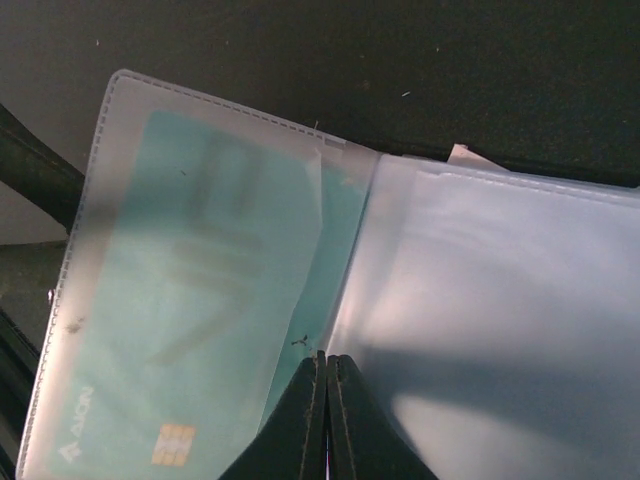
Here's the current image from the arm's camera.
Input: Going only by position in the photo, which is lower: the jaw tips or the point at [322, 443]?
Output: the point at [322, 443]
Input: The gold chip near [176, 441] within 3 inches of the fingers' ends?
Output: yes
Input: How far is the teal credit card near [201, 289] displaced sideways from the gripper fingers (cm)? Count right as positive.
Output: -2.8
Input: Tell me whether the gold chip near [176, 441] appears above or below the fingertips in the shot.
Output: below
